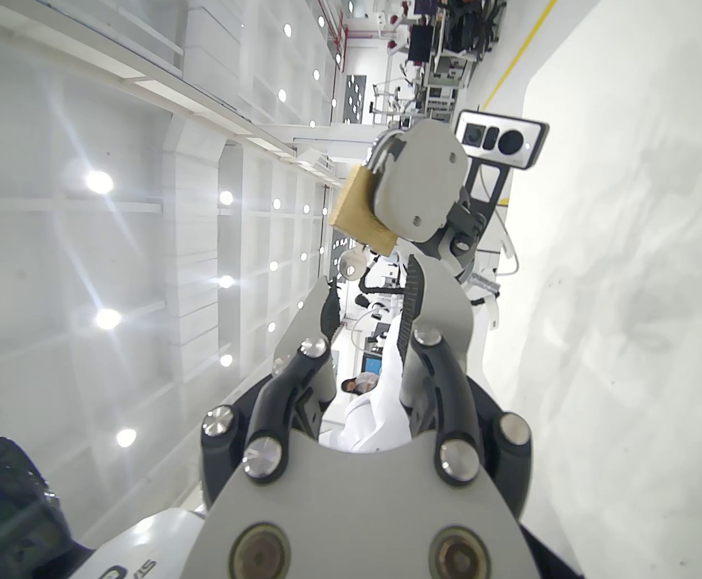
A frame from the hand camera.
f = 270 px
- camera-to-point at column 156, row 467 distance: 389 centimetres
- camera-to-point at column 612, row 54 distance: 24 centimetres
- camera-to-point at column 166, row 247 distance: 384 centimetres
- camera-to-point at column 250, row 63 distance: 420 centimetres
